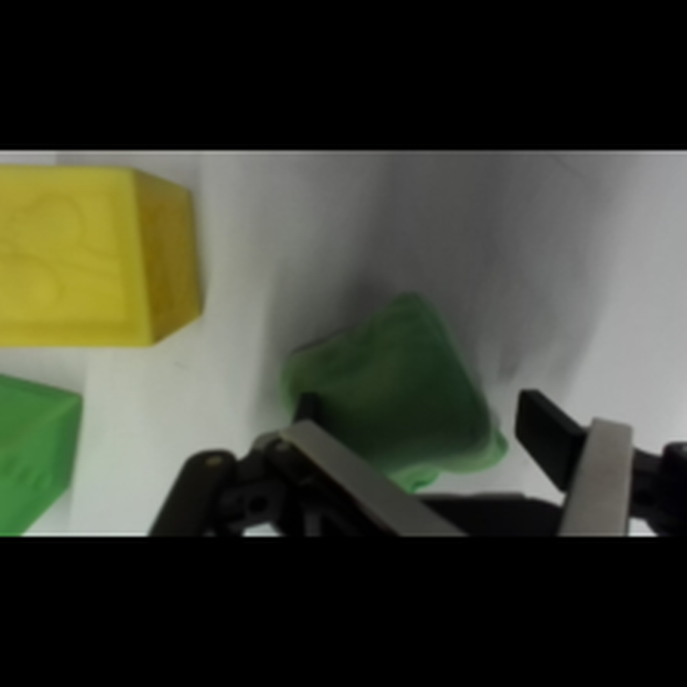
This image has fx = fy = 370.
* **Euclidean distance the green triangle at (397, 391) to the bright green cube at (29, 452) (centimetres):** 14.5
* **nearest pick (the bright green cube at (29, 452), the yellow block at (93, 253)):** yellow block
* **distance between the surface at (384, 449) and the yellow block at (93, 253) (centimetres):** 11.2
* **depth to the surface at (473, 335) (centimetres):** 17.4
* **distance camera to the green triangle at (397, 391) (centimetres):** 12.8
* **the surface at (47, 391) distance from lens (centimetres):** 16.8
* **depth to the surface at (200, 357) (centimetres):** 17.0
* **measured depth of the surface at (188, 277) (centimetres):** 15.0
